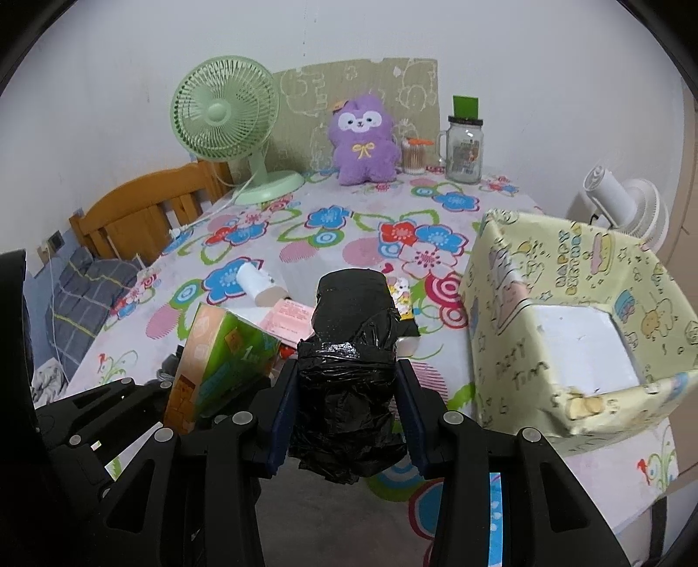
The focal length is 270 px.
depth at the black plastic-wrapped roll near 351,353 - 11.2 centimeters
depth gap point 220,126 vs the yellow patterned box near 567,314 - 16.7 centimeters
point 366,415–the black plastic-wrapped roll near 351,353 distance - 2.6 centimeters
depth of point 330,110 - 52.6 centimeters
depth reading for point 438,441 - 6.9 centimeters
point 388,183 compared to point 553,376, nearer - point 553,376
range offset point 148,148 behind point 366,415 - 46.9 centimeters
